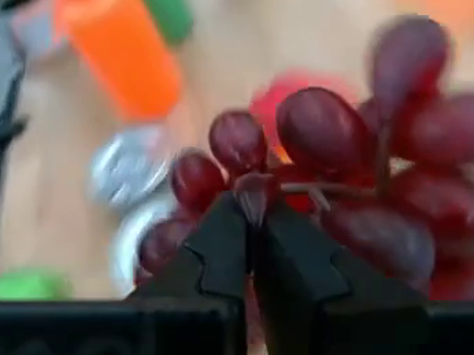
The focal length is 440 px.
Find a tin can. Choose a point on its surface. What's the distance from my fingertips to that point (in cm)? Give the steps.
Where the fingertips would meet: pixel (245, 208), depth ≈ 10.9 cm
Tin can: pixel (133, 159), depth ≈ 38.9 cm
Forward = object depth − fingertip depth = 38.9 − 10.9 = 28.0 cm
Right of the fingertips ≈ -7.1 cm
Down from the fingertips ≈ 0.5 cm
Distance = √(forward² + right² + down²) = √(28.0² + (-7.1)² + 0.5²) = 28.9 cm
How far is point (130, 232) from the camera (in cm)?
33.4
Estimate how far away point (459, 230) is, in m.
0.12
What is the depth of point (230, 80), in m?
0.47
